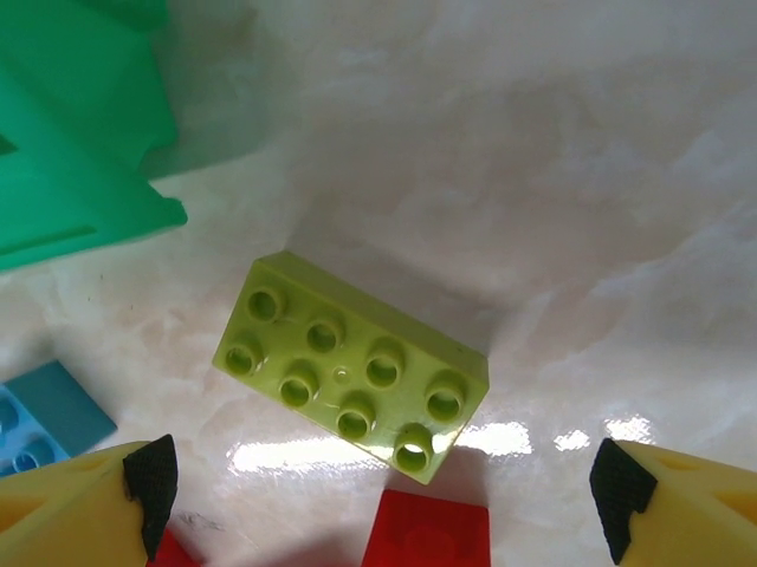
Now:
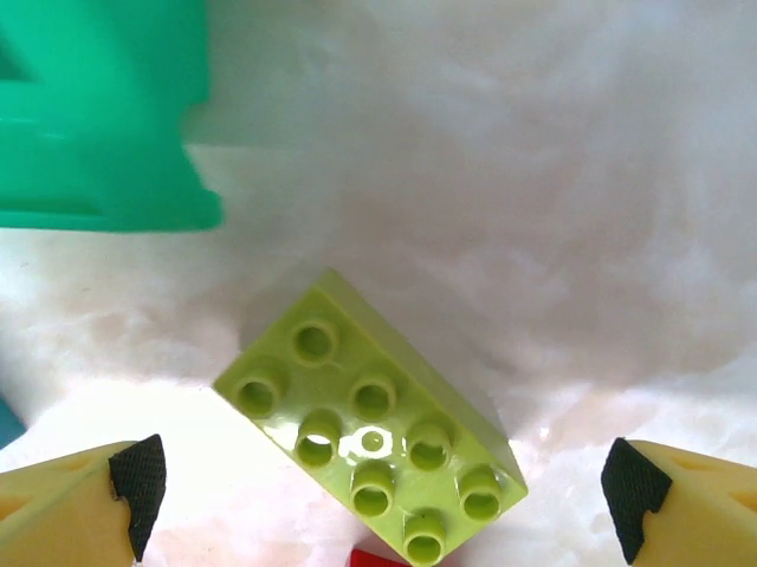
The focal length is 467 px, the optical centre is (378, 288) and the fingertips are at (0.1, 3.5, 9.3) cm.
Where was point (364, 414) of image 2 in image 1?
[321, 352]
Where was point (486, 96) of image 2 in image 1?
[380, 66]
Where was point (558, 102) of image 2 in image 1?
[442, 50]
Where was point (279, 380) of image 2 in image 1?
[251, 343]
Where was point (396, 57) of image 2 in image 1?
[302, 60]
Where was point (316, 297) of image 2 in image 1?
[257, 269]
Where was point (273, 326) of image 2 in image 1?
[236, 301]
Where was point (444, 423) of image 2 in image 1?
[391, 344]
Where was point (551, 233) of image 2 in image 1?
[471, 164]
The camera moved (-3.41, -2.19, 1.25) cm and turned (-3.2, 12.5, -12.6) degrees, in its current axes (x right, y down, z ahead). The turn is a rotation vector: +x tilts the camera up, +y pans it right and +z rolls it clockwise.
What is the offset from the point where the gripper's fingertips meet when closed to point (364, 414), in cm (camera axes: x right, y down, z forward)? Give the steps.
In image 1: (321, 352)
Lens distortion: small
With the camera's turn undone = (321, 352) rotated by (3.2, -12.5, 12.6) degrees = (204, 302)
Shift in x = 204 - 364 = -160 px
Pixels from centre = 204 - 378 = -174 px
Depth = (focal length · move right - pixels from centre · move ahead) / shift = (467 · (-3.41) - (-174) · 1.25) / (-160) = (-1592.47 - (-217.5)) / (-160) = -1374.97 / (-160) = 8.6 cm
Right of the camera = (x - centre x) · depth / focal length = (364 - 378) · 8.6 / 467 = -0.3 cm
Down from the camera = (y - centre y) · depth / focal length = (414 - 288) · 8.6 / 467 = 2.3 cm
From the fingertips = (right, down, depth) - fingertips = (-0.3, 2.3, 8.6) - (0.1, 3.5, 9.3) = (-0.4, -1.2, -0.7) cm
Between the fingers? maybe
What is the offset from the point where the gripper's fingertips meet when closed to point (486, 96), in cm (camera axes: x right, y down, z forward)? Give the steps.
In image 1: (380, 66)
Lens distortion: small
With the camera's turn undone = (380, 66) rotated by (3.2, -12.5, 12.6) degrees = (330, 25)
Shift in x = 330 - 486 = -156 px
Pixels from centre = 330 - 378 = -48 px
Depth = (focal length · move right - pixels from centre · move ahead) / shift = (467 · (-3.41) - (-48) · 1.25) / (-156) = (-1592.47 - (-60)) / (-156) = -1532.47 / (-156) = 9.8 cm
Right of the camera = (x - centre x) · depth / focal length = (486 - 378) · 9.8 / 467 = 2.3 cm
Down from the camera = (y - centre y) · depth / focal length = (96 - 288) · 9.8 / 467 = -4.0 cm
From the fingertips = (right, down, depth) - fingertips = (2.3, -4.0, 9.8) - (0.1, 3.5, 9.3) = (2.2, -7.5, 0.5) cm
Between the fingers? no
